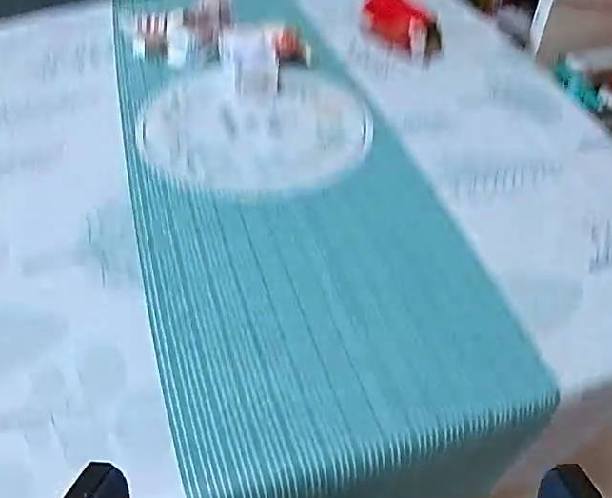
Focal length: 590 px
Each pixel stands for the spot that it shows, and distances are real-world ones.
Distance of the point at <467, 143> relative to the point at <154, 245>? A rough figure will do.
Answer:
It's about 283 millimetres.
The point at <534, 329> farther than the point at <425, 417> by? A rough figure will do.
Answer:
Approximately 48 millimetres.
What's the distance from my viewpoint to the point at <242, 229>? A rough figure will do.
Answer:
I'd say 406 millimetres.
Estimate the real-world distance between the point at <425, 417> and the point at <534, 329>. A rough figure will do.
Answer:
Somewhere around 104 millimetres.
Give me the range from the camera to the point at <333, 329>. A rough figure will do.
Answer:
I'd say 350 millimetres.
